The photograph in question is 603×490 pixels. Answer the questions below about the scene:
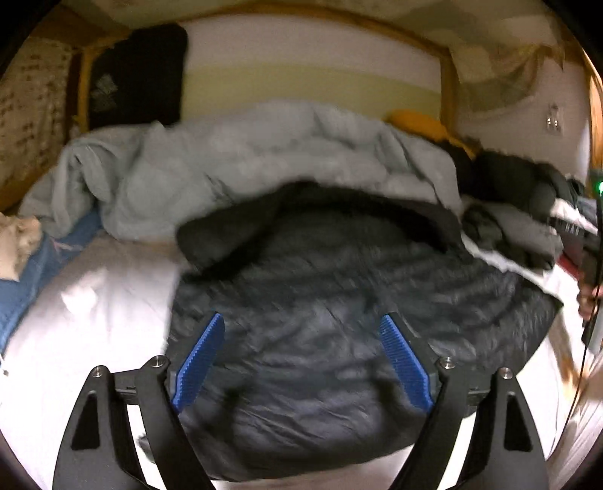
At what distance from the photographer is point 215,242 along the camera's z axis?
0.313 meters

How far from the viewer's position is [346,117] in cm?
63.6

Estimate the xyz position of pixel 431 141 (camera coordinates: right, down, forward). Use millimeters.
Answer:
(623, -525, 885)

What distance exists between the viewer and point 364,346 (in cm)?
21.8

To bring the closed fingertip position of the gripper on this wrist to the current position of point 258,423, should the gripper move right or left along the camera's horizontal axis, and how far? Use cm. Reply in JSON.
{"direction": "left", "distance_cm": 3.4}

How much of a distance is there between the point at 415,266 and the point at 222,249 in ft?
0.984

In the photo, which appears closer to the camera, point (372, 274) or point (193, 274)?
point (193, 274)

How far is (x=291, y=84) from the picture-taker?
2.847 ft

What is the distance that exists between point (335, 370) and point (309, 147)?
1.897 feet

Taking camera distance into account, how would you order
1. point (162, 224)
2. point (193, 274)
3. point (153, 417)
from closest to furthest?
point (153, 417) < point (193, 274) < point (162, 224)

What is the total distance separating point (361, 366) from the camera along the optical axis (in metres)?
0.198

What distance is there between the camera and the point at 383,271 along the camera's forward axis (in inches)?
13.69

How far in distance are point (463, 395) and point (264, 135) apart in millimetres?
653

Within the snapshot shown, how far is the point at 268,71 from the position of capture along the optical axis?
81.0 cm

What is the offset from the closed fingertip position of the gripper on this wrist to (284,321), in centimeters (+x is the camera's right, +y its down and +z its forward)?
(-1.8, 4.3, 12.1)

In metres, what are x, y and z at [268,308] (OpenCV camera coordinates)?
(-0.039, 0.068, 0.272)

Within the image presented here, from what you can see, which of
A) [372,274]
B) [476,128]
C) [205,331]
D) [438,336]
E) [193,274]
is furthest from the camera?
[476,128]

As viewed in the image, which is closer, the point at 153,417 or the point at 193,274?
the point at 153,417

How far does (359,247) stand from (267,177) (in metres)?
0.281

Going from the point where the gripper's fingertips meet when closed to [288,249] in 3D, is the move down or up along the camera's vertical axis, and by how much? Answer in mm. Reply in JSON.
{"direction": "up", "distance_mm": 39}

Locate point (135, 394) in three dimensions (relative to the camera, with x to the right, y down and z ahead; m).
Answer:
(-0.060, 0.052, 0.056)

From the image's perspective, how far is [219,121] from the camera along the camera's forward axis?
1.876 feet

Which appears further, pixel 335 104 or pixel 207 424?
pixel 335 104

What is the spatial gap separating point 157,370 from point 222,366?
0.479 feet

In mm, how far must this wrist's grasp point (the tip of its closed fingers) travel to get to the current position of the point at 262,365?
109

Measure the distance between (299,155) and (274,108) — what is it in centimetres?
19.7

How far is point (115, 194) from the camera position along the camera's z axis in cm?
47.9
